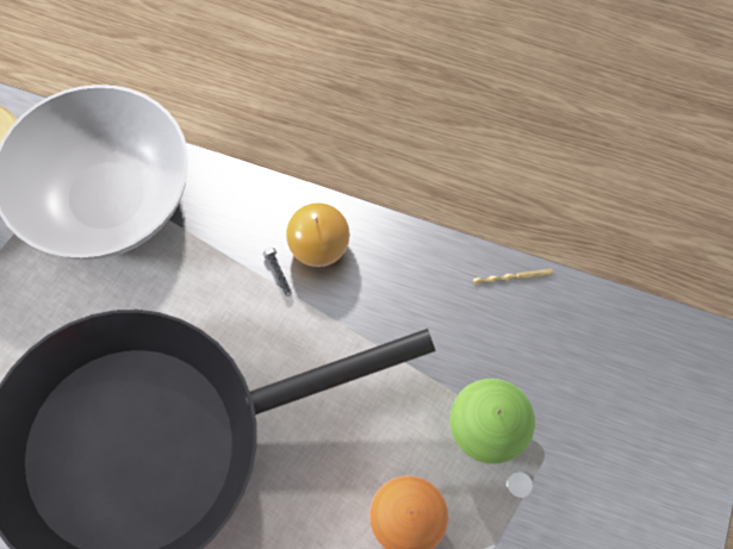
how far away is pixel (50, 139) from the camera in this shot 34.7 inches
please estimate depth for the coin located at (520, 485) 30.9 inches
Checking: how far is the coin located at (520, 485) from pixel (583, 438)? 2.9 inches
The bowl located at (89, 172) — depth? 35.2 inches
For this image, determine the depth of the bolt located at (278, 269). 33.5 inches
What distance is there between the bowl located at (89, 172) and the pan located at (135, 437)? 11.1 inches
